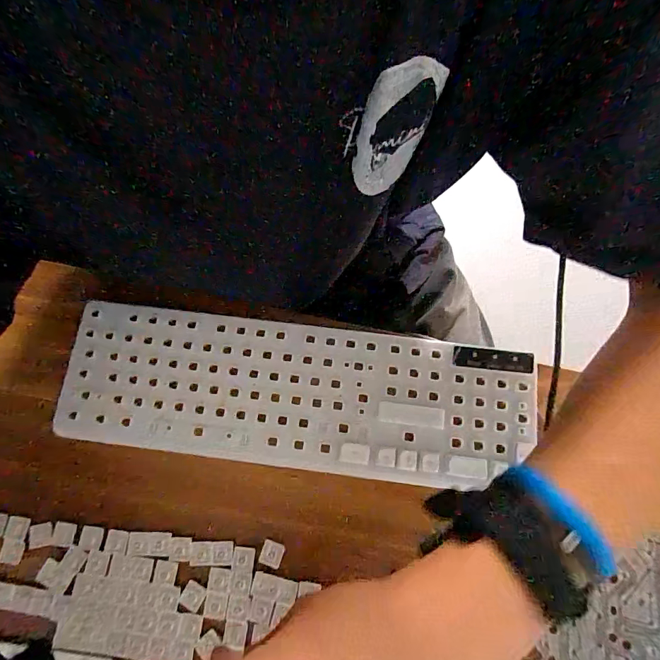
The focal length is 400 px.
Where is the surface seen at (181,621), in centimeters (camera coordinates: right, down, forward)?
(-11.8, 23.2, 31.6)

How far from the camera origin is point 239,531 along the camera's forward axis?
338 mm

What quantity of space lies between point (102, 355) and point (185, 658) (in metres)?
0.260

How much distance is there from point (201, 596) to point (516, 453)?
0.289 metres

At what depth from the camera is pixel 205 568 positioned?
0.327 meters

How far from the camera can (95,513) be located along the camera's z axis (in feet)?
1.127

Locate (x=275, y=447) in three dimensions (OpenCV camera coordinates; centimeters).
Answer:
(-4.8, 10.4, 34.9)

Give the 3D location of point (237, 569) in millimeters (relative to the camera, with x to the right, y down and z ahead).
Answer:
(-76, 197, 326)

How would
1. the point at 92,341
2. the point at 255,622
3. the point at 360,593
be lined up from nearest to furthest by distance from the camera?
the point at 360,593, the point at 255,622, the point at 92,341

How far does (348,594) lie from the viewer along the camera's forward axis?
20.7 cm

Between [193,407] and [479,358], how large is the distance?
0.264m

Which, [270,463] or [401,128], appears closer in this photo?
[401,128]

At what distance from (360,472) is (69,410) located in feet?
0.877

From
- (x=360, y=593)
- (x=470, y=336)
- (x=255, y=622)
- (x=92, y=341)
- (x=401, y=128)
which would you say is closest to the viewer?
(x=360, y=593)

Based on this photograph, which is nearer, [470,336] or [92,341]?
[92,341]

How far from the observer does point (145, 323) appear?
1.240ft

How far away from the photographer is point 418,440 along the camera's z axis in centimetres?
34.8

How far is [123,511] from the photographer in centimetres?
34.4

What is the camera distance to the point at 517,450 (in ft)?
1.136

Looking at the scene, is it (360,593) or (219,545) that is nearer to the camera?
(360,593)

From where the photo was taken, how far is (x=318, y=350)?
36.9 centimetres

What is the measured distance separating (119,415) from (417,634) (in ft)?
0.975

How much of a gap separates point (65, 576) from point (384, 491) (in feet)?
0.902
